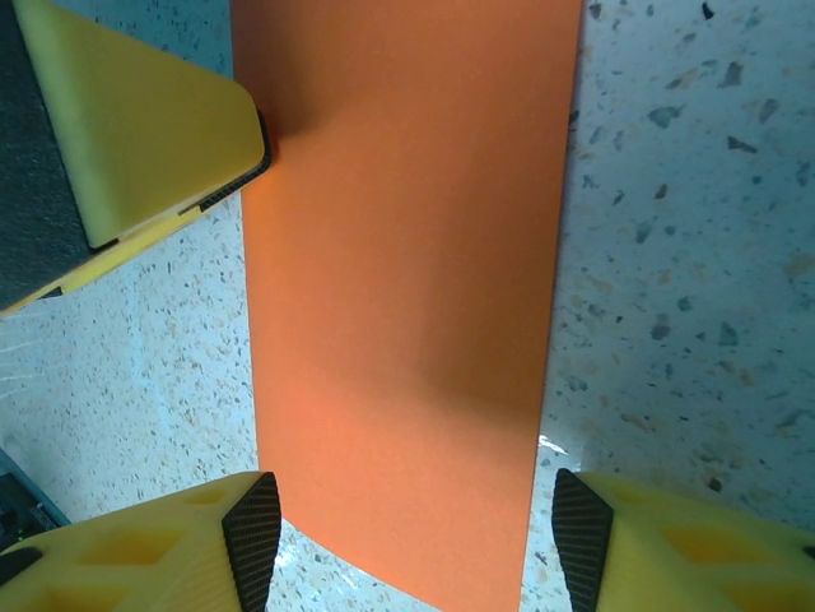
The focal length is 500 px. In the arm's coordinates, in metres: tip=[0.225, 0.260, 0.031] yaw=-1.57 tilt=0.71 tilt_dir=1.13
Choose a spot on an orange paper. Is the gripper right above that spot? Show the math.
Orange paper: pixel (400, 223)
Going straight down, the gripper lands at: (481, 450)
Error right in the picture ≈ -0.021 m
Error up in the picture ≈ 0.050 m
Picture right, in the arm's axes = (cos(yaw), sin(yaw)) = (cos(-1.57), sin(-1.57)) = (0.001, -1.000)
Picture up, in the arm's axes = (-sin(yaw), cos(yaw)) = (1.000, 0.001)
Move = error right · picture right + error up · picture up = -0.021 · (0.001, -1.000) + 0.050 · (1.000, 0.001) = (0.050, 0.021) m
Target = tip + move = (0.225, 0.260) + (0.050, 0.021) = (0.275, 0.281) m
Distance to move = √(0.050² + 0.021²) = 0.054 m
Lined up (within 0.02 m)? 0.054 ≥ 0.02, so no
